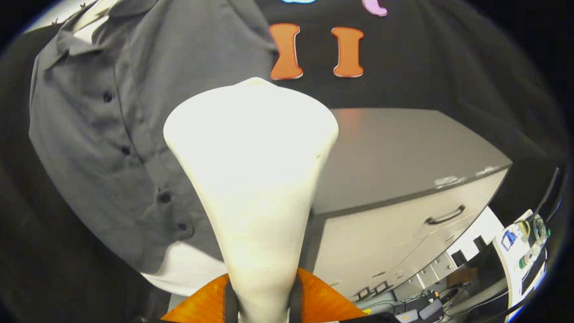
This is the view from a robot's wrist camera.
Prompt: the depth at point 230,81? Answer in a sentence.
Response: Relative to the camera, point 230,81 sits at a depth of 9.6 inches.

Prompt: What's the depth to point 309,303? Answer in a sentence.
Response: The distance from the camera to point 309,303 comes out to 3.2 inches.

Prompt: So how far away from us is the grey shirt at 130,122 in this picture? Answer in a sentence.
Response: The grey shirt at 130,122 is at a depth of 8.5 inches.

Prompt: Does point 145,101 fall at a range of less than 6 inches from the camera? Reply YES or NO.
Response: NO

Prompt: How far from the camera would you say point 134,146 is? Answer in a sentence.
Response: Seen from the camera, point 134,146 lies at a depth of 9.1 inches.

